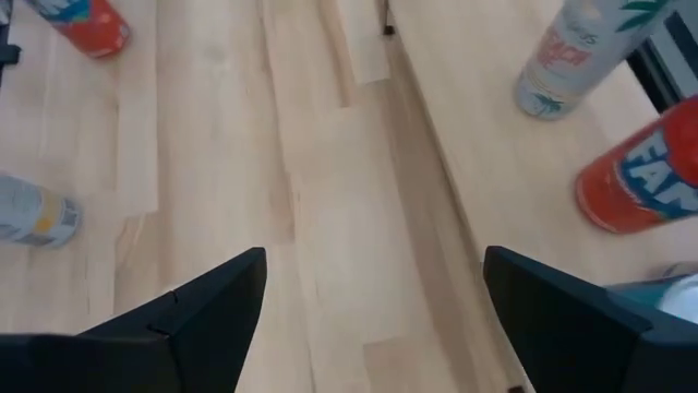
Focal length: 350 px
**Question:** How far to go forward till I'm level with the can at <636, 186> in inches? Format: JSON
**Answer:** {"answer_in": 4.8}

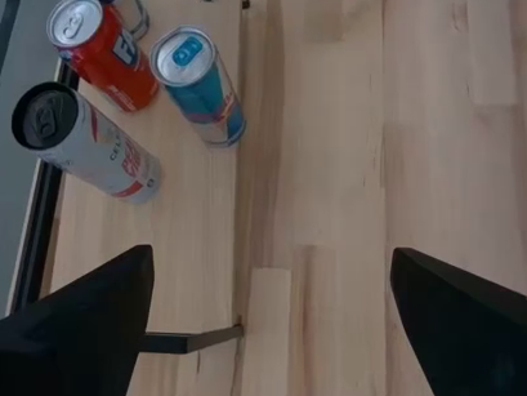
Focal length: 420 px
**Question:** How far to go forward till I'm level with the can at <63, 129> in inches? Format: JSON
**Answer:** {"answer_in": 7.9}

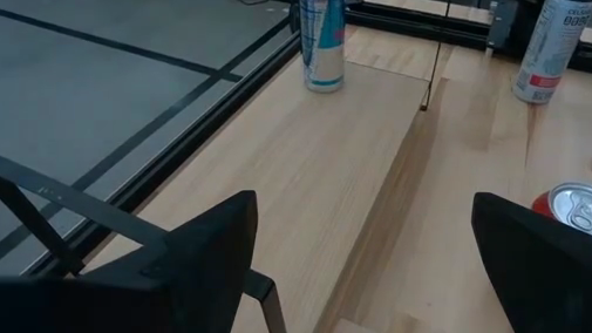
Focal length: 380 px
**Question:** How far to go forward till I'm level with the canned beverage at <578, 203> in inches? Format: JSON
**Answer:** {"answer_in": 5.7}

